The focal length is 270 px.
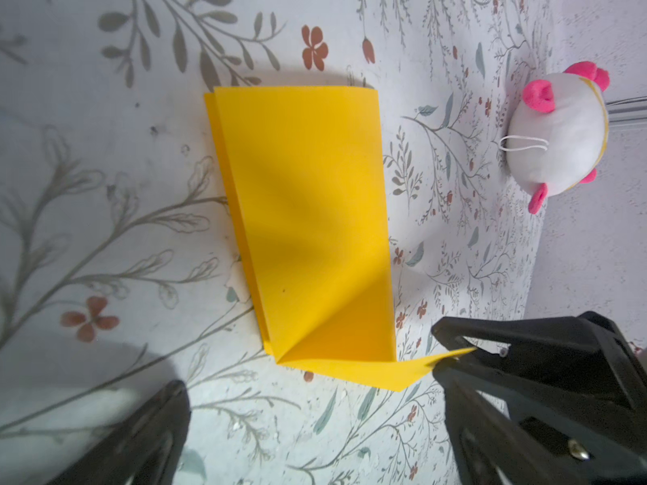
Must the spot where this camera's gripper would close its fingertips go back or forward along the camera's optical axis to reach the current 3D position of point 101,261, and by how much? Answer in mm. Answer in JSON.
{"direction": "back", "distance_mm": 18}

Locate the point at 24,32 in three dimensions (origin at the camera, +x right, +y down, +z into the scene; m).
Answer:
(-0.068, -0.045, 0.060)

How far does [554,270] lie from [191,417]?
0.807 m

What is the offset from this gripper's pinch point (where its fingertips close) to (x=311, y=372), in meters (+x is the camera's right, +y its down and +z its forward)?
(-0.005, 0.015, 0.051)

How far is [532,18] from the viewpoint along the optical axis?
1.102ft

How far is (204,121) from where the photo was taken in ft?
0.296

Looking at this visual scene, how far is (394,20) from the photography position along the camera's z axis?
0.151 metres

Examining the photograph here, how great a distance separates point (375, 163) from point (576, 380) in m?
0.157

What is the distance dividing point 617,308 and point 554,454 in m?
0.660

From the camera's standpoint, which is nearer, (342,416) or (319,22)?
(319,22)

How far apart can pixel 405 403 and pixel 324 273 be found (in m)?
0.176

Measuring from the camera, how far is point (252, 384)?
0.392 ft

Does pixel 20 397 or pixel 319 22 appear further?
pixel 319 22

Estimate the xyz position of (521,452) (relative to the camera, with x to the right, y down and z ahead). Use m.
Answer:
(0.045, 0.044, 0.062)

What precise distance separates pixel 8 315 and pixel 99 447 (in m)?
0.038

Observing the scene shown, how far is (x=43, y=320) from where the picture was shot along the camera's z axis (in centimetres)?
7.0

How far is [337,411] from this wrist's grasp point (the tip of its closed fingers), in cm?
8.8

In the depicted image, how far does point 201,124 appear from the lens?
0.090 meters

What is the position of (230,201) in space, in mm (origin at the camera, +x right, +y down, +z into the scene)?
(-34, -14, 99)

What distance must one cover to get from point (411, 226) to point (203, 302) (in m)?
0.151

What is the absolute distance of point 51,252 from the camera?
6.9 cm

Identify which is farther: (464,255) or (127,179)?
(464,255)

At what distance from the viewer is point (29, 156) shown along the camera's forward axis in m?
0.064

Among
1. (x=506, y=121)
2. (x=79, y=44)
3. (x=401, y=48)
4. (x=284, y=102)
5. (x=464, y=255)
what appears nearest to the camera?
(x=79, y=44)

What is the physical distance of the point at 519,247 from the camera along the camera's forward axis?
1.607 ft

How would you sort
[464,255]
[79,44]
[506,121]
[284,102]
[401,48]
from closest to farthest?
[79,44]
[284,102]
[401,48]
[464,255]
[506,121]

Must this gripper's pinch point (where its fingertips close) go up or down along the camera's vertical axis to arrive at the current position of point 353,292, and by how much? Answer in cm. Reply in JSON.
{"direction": "up", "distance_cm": 2.5}
